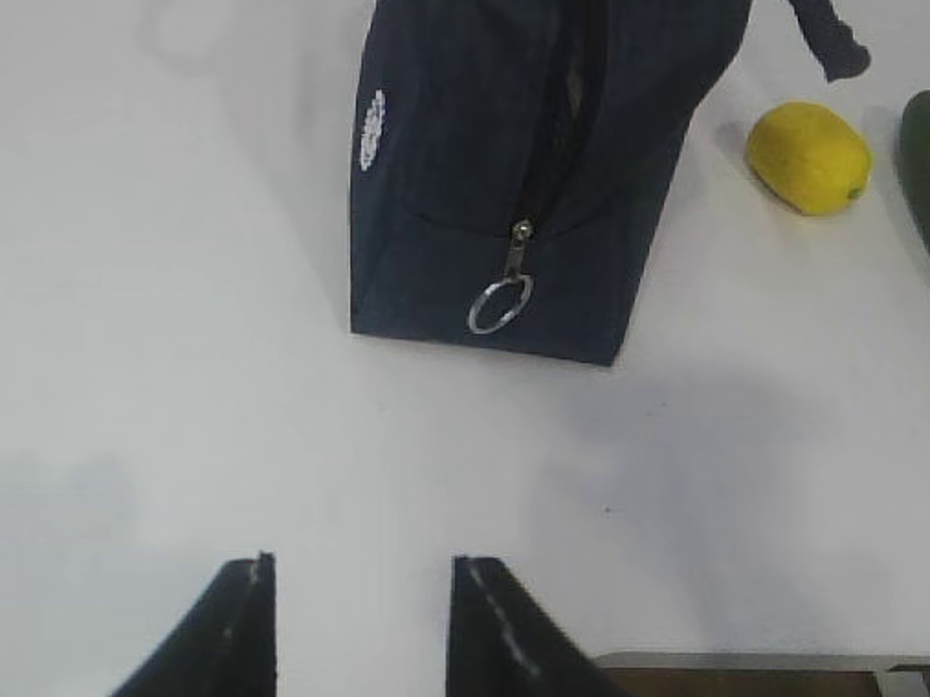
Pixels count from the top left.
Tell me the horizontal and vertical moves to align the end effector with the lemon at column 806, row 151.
Right: 19.3 cm; up: 3.0 cm
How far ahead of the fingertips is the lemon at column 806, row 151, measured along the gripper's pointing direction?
Around 30.5 cm
